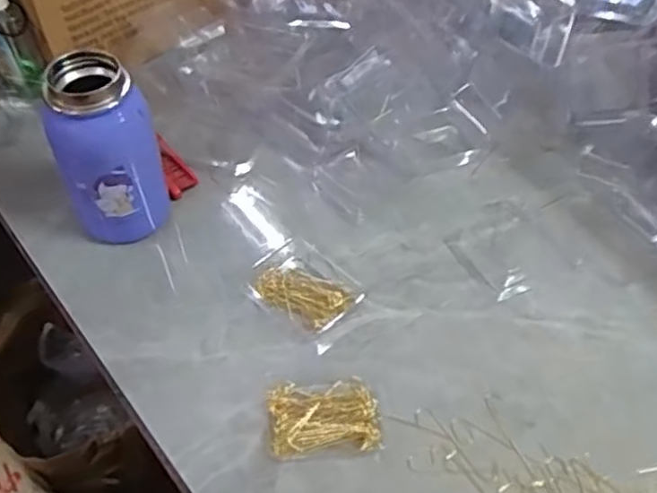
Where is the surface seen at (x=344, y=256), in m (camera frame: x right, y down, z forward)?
(0.013, 0.008, 0.538)

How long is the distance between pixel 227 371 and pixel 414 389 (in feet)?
0.436

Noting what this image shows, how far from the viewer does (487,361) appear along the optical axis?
0.473 metres

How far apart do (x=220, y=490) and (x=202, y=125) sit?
351 millimetres

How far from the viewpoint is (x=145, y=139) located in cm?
48.9

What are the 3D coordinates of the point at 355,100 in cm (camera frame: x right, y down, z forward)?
(2.5, -13.5, 60.8)

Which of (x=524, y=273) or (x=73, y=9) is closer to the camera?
(x=524, y=273)

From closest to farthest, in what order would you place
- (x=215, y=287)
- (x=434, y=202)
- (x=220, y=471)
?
(x=220, y=471), (x=215, y=287), (x=434, y=202)

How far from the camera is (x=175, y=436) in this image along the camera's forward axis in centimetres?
43.1

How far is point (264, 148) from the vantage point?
1.971ft

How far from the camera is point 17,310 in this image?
79.4cm

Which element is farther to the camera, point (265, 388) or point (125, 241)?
point (125, 241)

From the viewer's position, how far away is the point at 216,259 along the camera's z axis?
53.3cm

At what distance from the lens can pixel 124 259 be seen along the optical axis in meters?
0.531

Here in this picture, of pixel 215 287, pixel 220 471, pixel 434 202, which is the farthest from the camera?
pixel 434 202

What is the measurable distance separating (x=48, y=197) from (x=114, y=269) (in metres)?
0.114

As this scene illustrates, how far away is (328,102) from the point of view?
608 millimetres

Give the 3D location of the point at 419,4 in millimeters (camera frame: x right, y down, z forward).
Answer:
(90, -239, 645)

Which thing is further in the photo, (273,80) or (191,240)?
(273,80)

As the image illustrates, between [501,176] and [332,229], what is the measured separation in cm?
16.7

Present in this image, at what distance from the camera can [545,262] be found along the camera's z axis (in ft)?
1.763

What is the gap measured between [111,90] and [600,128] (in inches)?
16.91
